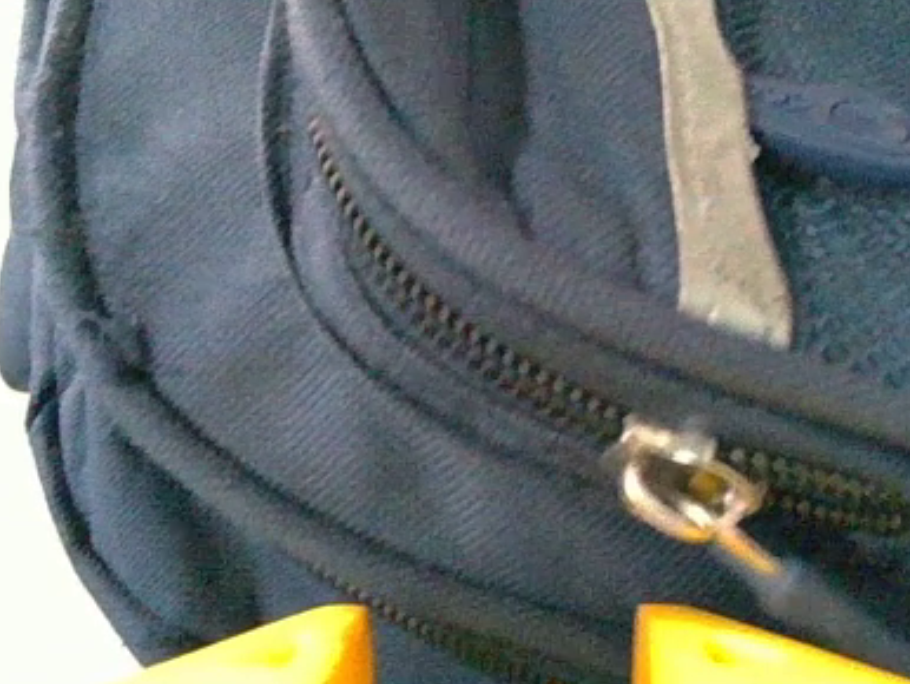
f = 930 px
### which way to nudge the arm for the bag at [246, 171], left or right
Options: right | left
left

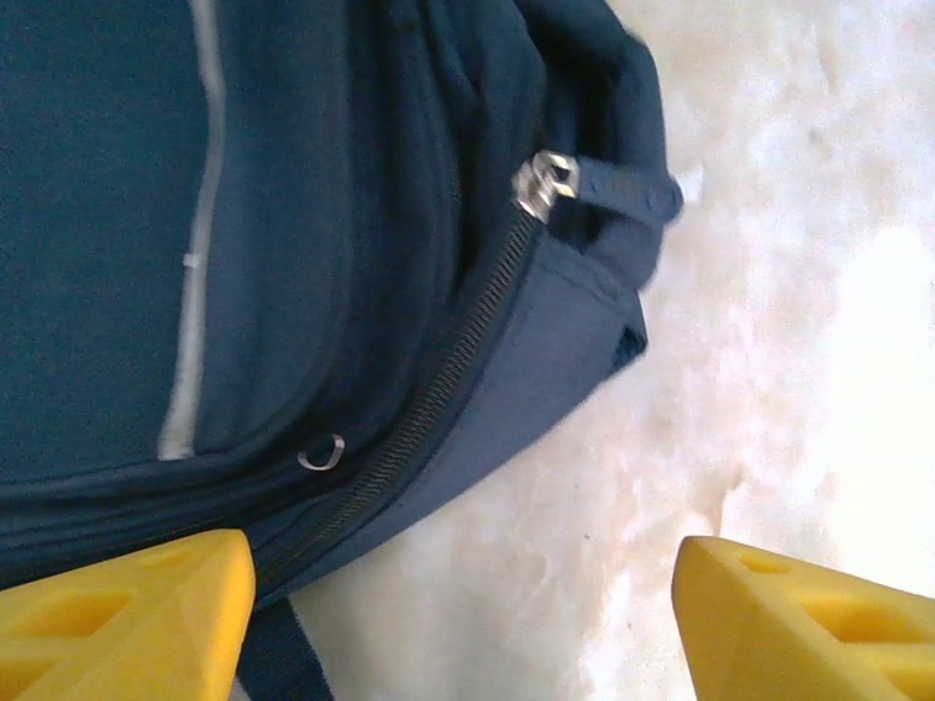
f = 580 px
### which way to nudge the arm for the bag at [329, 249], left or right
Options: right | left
left

